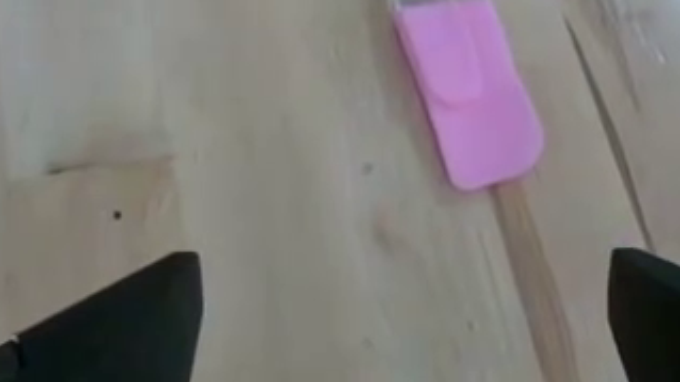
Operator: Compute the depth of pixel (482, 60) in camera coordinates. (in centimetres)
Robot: approx. 21.2 cm
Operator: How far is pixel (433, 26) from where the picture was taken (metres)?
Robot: approx. 0.212 m
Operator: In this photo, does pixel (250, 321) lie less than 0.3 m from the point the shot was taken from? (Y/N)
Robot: Y
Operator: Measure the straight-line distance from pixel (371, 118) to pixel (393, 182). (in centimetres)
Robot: approx. 2.1 cm
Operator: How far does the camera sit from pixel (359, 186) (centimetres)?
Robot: approx. 20.1 cm
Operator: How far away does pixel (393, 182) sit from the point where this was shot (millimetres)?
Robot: approx. 203 mm
